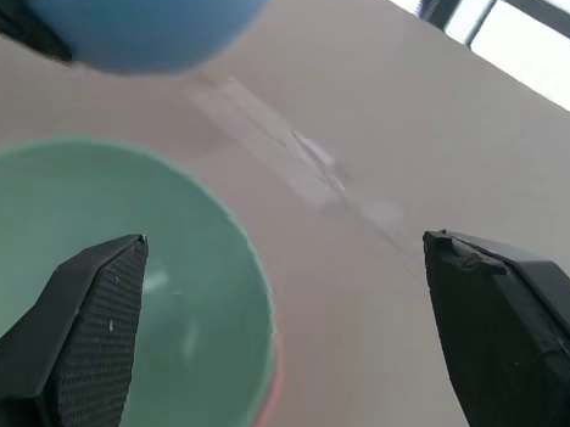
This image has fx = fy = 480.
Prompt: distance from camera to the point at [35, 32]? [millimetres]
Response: approx. 219 mm

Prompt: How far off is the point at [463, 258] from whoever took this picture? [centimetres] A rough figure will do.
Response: approx. 9 cm

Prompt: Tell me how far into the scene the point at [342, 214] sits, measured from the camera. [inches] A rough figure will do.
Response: approx. 14 in

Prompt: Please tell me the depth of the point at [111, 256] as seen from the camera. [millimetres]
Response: approx. 82 mm

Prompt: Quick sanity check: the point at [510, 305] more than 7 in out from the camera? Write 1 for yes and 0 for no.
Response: 0

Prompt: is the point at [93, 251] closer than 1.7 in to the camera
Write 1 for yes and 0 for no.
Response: 0

